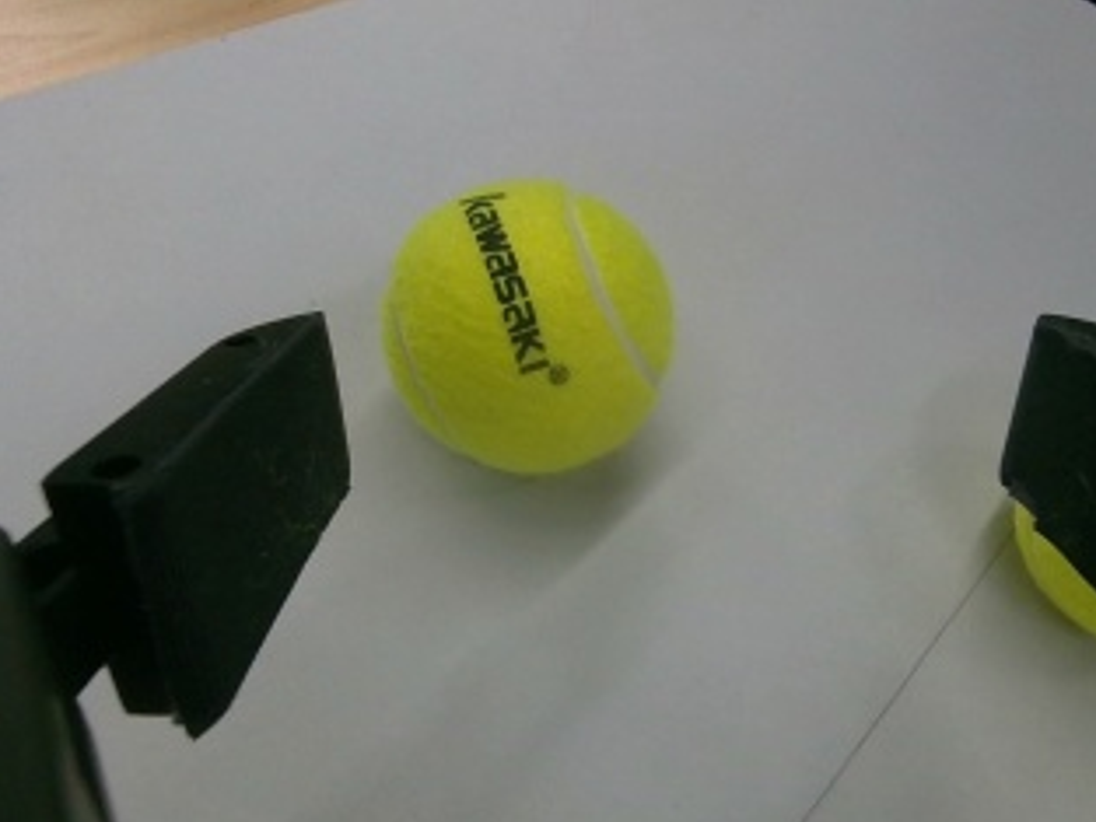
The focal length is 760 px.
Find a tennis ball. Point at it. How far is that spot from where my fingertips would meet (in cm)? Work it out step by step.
Where the fingertips would meet: at (660, 383), depth ≈ 10.8 cm
Tennis ball: at (526, 309), depth ≈ 14.5 cm
Ahead = object depth - fingertip depth = 14.5 - 10.8 = 3.7 cm
Right of the fingertips ≈ -2.4 cm
Down from the fingertips ≈ -1.6 cm
Straight-line distance = √(ahead² + right² + down²) = √(3.7² + (-2.4)² + (-1.6)²) = 4.7 cm
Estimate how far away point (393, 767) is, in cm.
15.1
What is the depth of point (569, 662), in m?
0.168
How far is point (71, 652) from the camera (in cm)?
6.2
